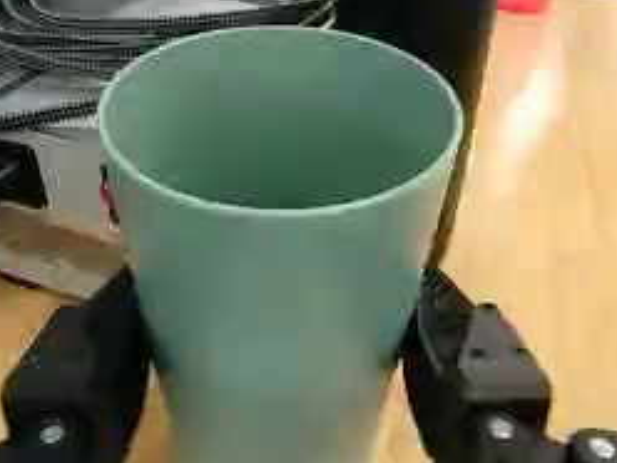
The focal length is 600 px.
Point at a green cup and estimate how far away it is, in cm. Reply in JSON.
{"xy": [277, 155], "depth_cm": 18.3}
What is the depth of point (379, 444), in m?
0.250
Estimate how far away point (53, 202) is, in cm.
27.0
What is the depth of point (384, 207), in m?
0.113
